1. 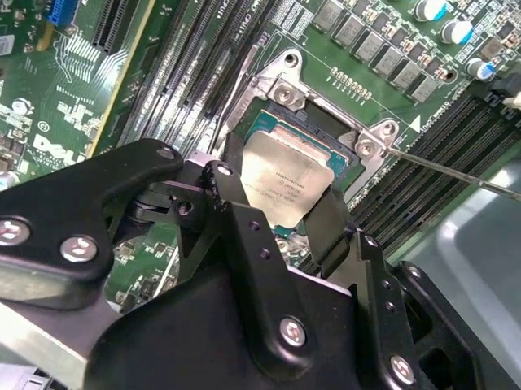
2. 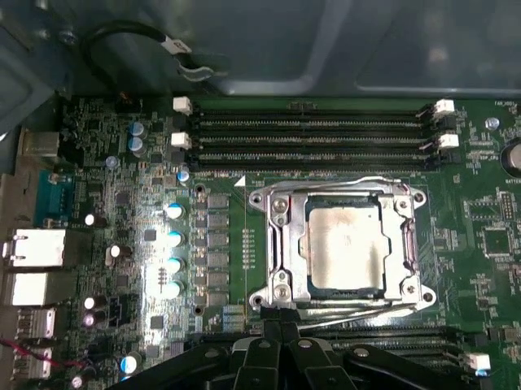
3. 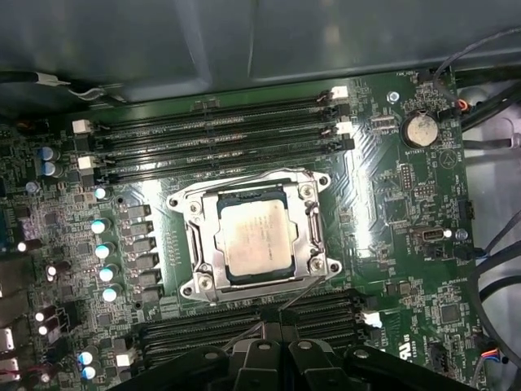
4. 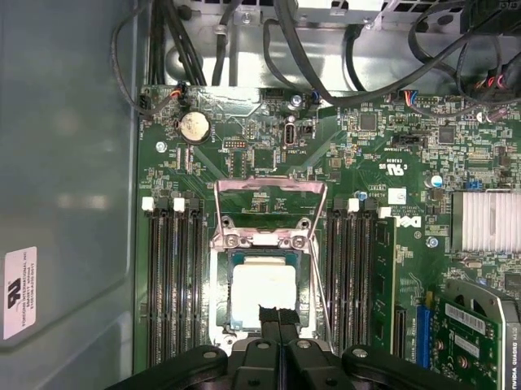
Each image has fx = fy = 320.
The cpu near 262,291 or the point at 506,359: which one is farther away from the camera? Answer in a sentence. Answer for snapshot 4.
Comparing the point at 506,359 and the cpu near 262,291, the more distant object is the cpu near 262,291.
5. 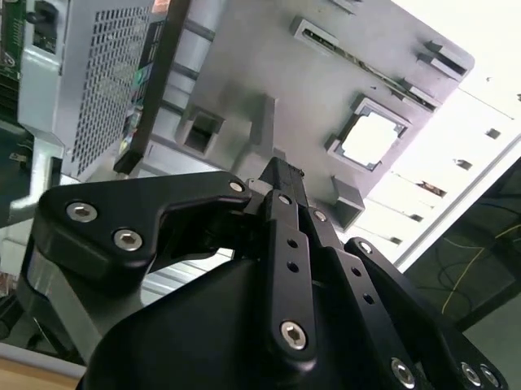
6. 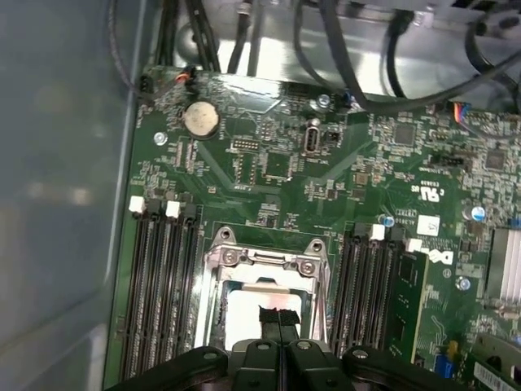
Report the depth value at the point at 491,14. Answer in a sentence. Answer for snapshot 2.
From where the picture was taken, the point at 491,14 is about 135 mm away.
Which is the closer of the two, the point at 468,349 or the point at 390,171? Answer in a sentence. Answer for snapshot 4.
The nearer to the camera, of the point at 468,349 and the point at 390,171, is the point at 468,349.
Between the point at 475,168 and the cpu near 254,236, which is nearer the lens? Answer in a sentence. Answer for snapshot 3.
Between the point at 475,168 and the cpu near 254,236, the nearer to the camera turns out to be the cpu near 254,236.
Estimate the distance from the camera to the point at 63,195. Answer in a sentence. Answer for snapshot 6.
The range from the camera to the point at 63,195 is 137 mm.
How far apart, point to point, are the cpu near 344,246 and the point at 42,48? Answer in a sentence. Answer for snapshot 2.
From the cpu near 344,246 to the point at 42,48 it is 167 mm.
